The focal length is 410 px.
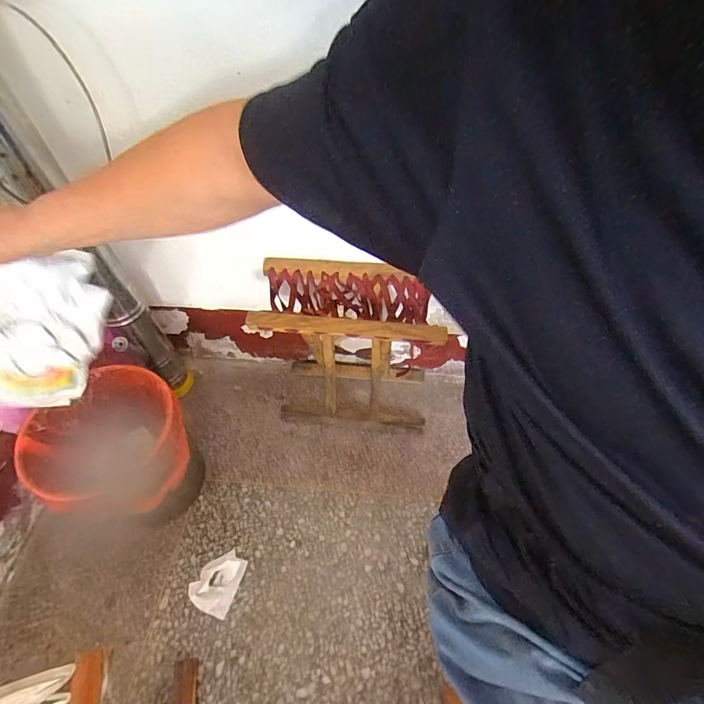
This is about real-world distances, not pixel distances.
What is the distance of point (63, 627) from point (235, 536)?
318 mm

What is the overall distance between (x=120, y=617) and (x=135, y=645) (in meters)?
0.060

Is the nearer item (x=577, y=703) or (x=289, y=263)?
(x=577, y=703)

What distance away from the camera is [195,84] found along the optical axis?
0.663 meters

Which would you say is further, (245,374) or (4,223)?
(245,374)

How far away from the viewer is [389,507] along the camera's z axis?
0.844 metres

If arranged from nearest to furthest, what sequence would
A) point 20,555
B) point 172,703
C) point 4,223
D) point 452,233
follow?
point 452,233, point 4,223, point 172,703, point 20,555

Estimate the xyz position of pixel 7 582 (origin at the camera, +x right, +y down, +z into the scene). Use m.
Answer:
(-0.641, 0.429, 0.768)

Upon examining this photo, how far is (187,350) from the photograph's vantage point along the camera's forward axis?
107.0cm

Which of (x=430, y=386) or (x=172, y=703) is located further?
(x=430, y=386)

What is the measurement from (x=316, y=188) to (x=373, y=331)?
0.375 meters

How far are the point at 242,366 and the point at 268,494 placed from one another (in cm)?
34.4

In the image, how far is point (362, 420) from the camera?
0.945 meters

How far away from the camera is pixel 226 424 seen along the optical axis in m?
0.971

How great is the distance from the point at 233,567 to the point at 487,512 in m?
0.574

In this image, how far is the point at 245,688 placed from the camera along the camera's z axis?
669mm

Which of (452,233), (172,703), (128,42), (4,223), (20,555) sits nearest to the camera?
(452,233)

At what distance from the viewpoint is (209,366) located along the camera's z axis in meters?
1.064

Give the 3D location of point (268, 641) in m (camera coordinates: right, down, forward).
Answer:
(-0.142, 0.495, 0.706)

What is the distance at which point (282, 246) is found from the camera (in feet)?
2.486

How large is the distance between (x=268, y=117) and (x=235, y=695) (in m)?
0.819

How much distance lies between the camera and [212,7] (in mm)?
557

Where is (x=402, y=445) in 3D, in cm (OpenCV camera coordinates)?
(11.3, 21.0, 92.5)
